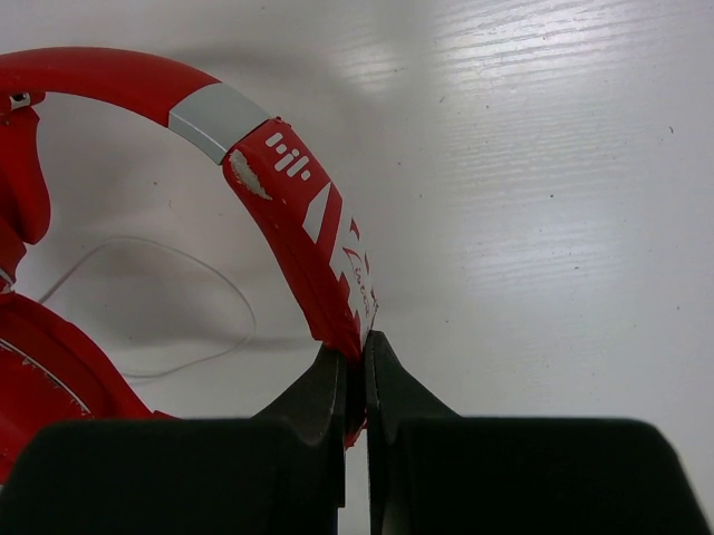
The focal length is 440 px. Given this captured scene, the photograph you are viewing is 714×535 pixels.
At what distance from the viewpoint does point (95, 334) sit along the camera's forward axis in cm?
28.5

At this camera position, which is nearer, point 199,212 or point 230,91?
point 230,91

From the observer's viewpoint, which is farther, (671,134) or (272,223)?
(671,134)

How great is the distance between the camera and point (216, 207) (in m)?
0.234

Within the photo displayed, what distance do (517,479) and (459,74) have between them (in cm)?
19.5

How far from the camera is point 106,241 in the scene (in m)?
0.250

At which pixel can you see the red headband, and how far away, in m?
(298, 211), 0.100 m

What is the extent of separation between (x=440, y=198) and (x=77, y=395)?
17.7 centimetres

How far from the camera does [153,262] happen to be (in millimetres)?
254

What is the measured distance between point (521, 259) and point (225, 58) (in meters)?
0.175

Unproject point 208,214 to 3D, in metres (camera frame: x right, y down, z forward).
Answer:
(-0.085, -0.032, 0.236)

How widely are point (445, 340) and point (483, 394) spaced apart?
48 millimetres

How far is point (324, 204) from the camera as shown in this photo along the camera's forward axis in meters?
0.108

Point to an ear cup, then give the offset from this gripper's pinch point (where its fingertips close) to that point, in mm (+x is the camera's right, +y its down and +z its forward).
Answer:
(45,368), offset (-112, 13, 7)

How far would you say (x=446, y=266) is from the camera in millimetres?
237

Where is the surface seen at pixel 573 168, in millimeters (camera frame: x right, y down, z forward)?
(99, -49, 207)

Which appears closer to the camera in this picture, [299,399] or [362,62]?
[299,399]

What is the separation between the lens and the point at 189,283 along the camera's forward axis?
258 mm

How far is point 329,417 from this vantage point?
0.247 ft
